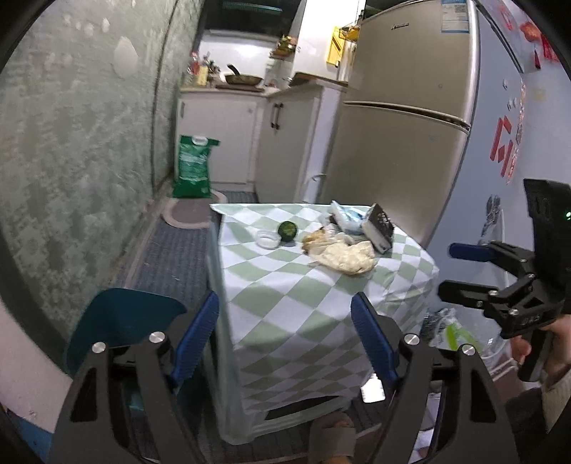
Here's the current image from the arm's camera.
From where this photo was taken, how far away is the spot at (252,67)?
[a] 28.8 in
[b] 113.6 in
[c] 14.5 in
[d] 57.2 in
d
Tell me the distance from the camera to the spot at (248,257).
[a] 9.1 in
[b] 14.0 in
a
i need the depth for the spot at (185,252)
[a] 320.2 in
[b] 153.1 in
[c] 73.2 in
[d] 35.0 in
d
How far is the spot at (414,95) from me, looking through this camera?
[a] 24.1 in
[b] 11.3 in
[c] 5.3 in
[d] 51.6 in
b
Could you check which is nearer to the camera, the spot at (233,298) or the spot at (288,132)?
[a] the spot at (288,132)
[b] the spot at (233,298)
b
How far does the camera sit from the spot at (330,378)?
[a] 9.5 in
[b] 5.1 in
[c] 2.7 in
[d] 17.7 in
a
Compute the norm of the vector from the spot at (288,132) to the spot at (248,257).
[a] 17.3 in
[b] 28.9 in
b
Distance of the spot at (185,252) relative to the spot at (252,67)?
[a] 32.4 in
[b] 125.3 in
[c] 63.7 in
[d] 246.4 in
c
